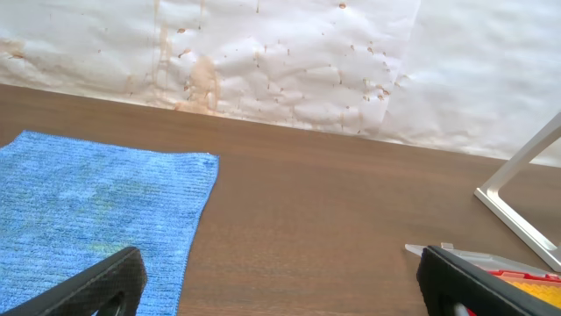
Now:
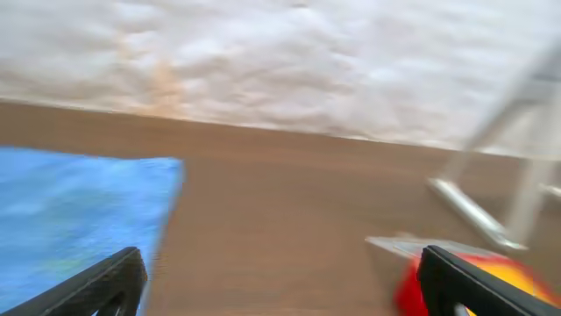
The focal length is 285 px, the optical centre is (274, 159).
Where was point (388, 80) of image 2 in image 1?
[431, 82]
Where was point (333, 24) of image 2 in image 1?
[375, 23]
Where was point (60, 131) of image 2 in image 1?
[106, 123]
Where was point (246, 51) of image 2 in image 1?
[285, 50]
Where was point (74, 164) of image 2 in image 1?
[119, 155]
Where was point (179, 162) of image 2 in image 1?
[214, 158]
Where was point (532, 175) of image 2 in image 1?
out of view
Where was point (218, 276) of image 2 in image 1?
[252, 273]
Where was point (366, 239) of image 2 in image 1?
[403, 246]
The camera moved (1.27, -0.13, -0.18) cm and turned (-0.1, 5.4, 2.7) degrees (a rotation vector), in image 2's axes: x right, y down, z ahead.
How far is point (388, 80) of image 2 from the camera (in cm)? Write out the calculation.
In image 1: (431, 82)
Lens distortion: small
With the camera's turn undone = (431, 82) rotated by (0.1, -5.4, -2.7) degrees = (394, 79)
Disparity in x = 394 − 388 = 6 px, too small to triangulate
Estimated depth ≈ 62.1 cm
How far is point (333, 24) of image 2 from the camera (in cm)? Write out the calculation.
In image 1: (375, 23)
Lens distortion: small
With the camera's turn undone = (375, 23) rotated by (0.1, -5.4, -2.7) degrees = (339, 22)
Disparity in x = 339 − 333 = 6 px, too small to triangulate
Estimated depth ≈ 55.5 cm
